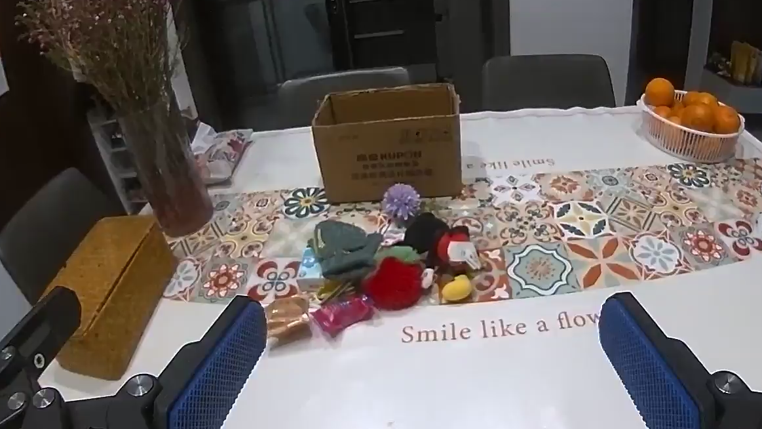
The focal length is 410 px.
The Euclidean distance from the purple flower near column 401, row 200 to the red pompom near column 394, row 286 measures 16.0 cm.
The real-world width of the red pompom near column 394, row 286 is close to 7.2 cm.
Between the red pompom near column 394, row 286 and the cardboard box near column 376, row 138, the one closer to the camera is the red pompom.
